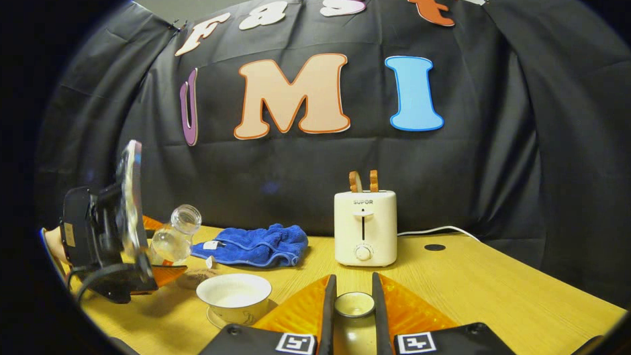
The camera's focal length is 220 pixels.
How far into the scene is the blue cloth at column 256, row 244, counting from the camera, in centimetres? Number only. 45.3
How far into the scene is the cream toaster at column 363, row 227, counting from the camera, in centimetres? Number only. 39.8
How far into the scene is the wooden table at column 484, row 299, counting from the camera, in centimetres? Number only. 18.7
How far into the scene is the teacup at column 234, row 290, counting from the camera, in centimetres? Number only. 20.6
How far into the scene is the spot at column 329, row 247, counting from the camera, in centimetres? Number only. 57.3
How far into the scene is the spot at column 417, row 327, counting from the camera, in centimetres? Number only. 6.5
